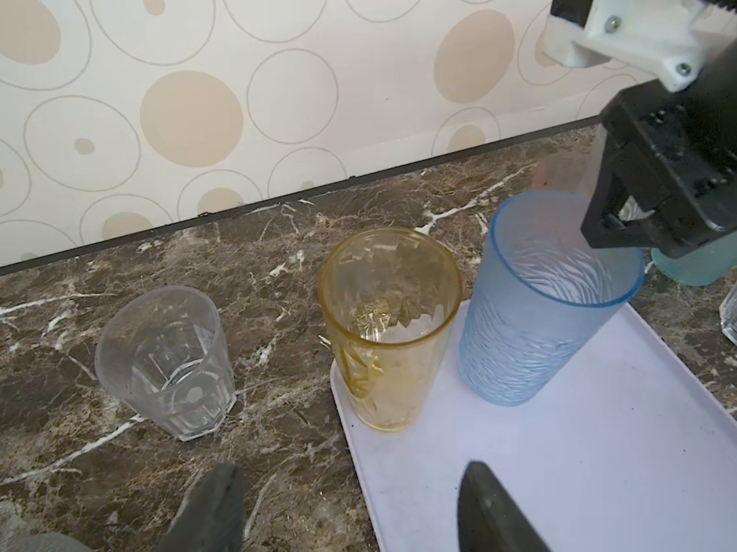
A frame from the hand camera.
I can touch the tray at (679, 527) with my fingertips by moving 21.8 cm right, 19.5 cm down and 11.2 cm forward.
